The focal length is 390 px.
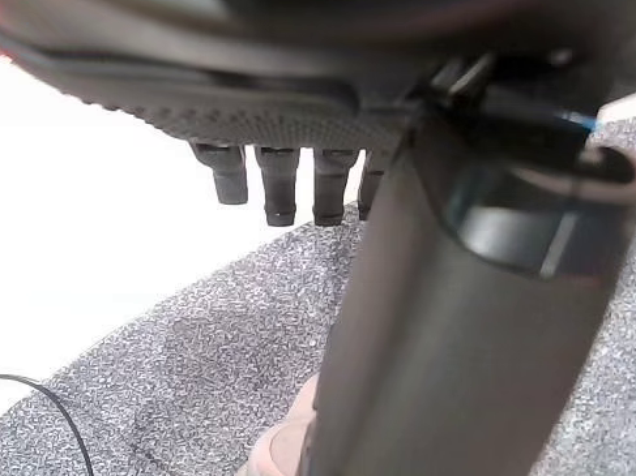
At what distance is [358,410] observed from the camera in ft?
0.257

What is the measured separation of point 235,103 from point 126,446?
543mm

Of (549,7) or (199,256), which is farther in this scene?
(199,256)

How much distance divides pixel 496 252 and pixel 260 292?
0.439 meters

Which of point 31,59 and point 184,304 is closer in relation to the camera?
point 31,59

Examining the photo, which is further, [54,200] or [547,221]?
[54,200]

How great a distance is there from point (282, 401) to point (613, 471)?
38.2 centimetres

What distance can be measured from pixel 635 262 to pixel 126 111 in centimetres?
57.5

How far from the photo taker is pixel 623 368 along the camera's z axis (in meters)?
0.466

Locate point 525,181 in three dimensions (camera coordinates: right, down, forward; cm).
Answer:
(3.7, -1.0, 7.3)

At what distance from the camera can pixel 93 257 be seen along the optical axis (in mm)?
503

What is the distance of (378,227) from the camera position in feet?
0.222

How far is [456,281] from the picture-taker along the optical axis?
74 millimetres

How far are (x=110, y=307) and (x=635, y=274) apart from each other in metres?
0.638

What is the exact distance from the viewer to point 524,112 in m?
0.067

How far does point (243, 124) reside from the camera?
0.253 feet

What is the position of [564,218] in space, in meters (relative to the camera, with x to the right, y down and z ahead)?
(0.044, -0.003, 0.073)

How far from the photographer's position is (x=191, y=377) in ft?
1.585

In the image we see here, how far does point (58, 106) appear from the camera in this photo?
1.721ft

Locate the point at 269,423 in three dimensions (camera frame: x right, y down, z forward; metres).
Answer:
(-0.060, 0.226, 0.476)
